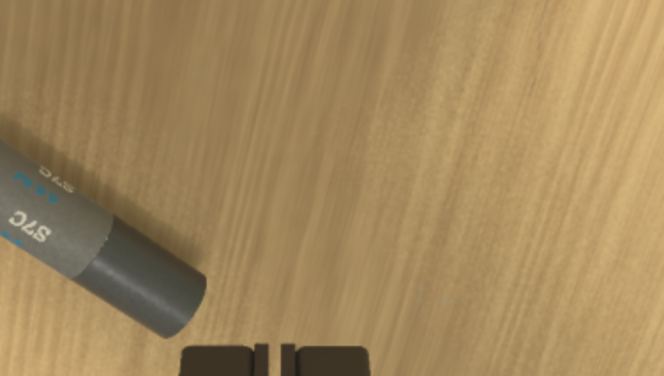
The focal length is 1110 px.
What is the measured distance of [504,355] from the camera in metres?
0.236

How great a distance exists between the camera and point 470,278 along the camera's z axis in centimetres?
22.7

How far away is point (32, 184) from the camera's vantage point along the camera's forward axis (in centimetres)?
18.7

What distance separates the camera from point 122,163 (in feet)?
0.662

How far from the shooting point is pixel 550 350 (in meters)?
0.238

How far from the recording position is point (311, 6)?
19.8cm
